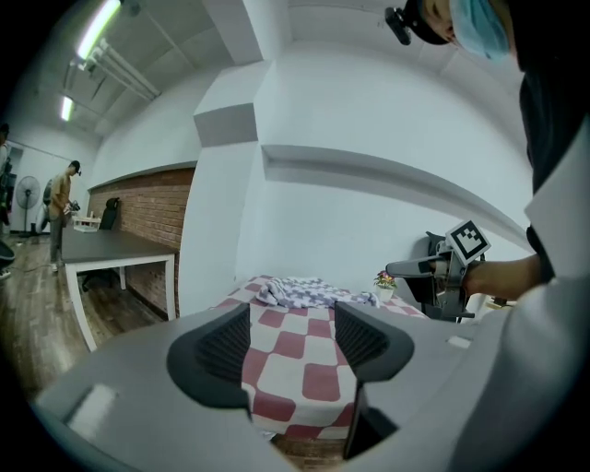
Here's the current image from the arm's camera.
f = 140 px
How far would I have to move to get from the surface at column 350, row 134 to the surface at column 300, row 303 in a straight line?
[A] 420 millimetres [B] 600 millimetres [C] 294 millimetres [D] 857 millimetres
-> D
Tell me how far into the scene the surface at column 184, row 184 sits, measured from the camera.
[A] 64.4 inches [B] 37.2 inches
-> B
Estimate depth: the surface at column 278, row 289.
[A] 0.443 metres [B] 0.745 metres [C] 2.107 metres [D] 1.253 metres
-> A
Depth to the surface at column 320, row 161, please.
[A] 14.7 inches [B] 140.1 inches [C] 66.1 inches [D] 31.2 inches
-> D
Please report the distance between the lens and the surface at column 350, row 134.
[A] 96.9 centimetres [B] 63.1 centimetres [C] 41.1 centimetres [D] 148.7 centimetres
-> B
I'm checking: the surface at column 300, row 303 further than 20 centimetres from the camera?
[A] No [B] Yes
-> B
